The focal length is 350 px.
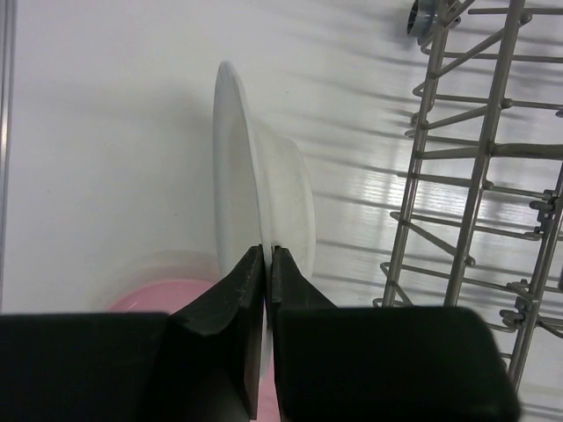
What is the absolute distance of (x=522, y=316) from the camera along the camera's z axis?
0.264 meters

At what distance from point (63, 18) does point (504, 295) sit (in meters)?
0.443

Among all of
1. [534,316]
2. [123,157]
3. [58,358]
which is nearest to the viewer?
[58,358]

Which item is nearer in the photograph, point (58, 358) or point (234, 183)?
point (58, 358)

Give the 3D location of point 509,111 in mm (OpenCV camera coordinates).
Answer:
(182, -81, 276)

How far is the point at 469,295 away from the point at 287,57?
25.2 cm

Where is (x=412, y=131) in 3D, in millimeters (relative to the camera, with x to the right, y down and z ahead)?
(105, -65, 282)

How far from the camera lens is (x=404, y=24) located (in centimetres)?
27.4

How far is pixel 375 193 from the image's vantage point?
0.290m

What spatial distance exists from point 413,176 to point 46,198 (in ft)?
1.065

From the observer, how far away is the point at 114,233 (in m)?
0.310

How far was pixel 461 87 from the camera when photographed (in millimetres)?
275

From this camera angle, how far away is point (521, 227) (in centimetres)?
28.5

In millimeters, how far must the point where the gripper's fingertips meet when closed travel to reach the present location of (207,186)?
165

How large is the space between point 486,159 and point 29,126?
0.386 metres

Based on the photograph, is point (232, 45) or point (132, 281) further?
point (132, 281)

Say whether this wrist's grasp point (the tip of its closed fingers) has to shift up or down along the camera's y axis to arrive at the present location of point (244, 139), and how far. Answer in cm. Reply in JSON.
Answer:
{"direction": "up", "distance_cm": 5.8}

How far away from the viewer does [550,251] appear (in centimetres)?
26.2

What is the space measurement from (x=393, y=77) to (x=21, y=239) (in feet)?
1.183

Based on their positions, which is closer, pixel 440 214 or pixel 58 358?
pixel 58 358

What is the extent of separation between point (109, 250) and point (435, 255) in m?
0.289

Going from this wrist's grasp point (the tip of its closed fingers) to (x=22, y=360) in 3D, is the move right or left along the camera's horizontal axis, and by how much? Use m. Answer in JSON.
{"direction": "left", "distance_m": 0.017}

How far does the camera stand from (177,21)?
0.933ft

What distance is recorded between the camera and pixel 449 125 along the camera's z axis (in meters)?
0.277

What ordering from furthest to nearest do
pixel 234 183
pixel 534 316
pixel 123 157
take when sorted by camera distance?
1. pixel 123 157
2. pixel 534 316
3. pixel 234 183

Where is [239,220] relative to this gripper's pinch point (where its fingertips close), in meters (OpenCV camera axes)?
(-0.020, -0.013, 0.055)

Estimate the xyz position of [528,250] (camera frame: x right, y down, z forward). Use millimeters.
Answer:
(204, 33, 286)
